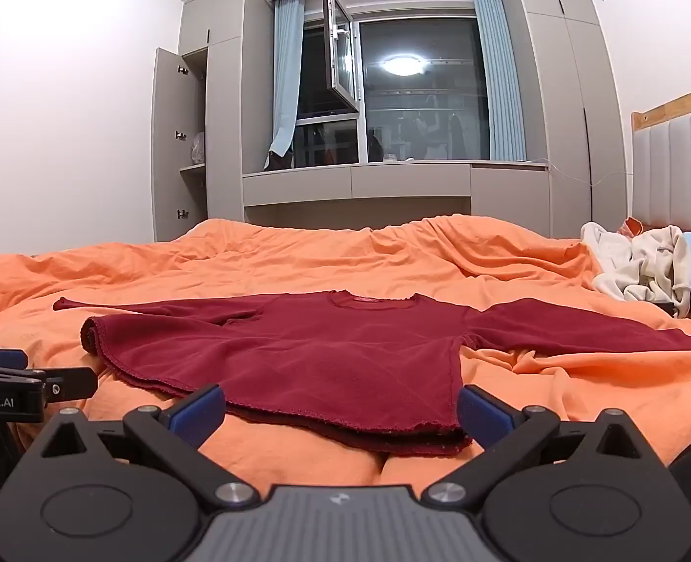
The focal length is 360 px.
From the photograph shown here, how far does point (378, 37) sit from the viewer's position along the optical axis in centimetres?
248.1

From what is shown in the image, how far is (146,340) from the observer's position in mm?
333

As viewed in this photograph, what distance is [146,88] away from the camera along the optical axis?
1.814 m

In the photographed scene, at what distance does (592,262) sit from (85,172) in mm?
2165

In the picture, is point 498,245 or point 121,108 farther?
point 121,108

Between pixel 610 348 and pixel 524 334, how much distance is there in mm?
128

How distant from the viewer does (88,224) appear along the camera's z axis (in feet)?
5.058

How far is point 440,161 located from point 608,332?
1.628 m

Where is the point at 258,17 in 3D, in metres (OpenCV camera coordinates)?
(-0.623, -1.935, 2.076)

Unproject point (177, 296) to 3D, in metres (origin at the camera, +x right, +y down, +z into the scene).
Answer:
(-0.381, 0.032, 0.759)

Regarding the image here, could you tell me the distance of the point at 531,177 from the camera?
1734 millimetres

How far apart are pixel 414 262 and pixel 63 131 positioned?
1.788 metres

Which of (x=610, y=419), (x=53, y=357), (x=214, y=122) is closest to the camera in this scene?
(x=610, y=419)

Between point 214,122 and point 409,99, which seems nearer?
point 214,122

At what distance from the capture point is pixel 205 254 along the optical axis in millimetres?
1307

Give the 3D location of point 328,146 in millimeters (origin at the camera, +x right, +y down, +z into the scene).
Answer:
(-131, -1057, 2712)

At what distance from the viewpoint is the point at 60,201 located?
135.2 cm

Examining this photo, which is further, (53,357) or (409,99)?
(409,99)

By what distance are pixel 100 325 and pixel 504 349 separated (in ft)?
1.496

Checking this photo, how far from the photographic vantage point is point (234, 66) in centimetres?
197.7

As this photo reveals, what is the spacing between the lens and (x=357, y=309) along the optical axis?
620 mm

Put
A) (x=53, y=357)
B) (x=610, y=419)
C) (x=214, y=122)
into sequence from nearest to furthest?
(x=610, y=419) < (x=53, y=357) < (x=214, y=122)

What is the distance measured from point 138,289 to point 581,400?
0.938 metres
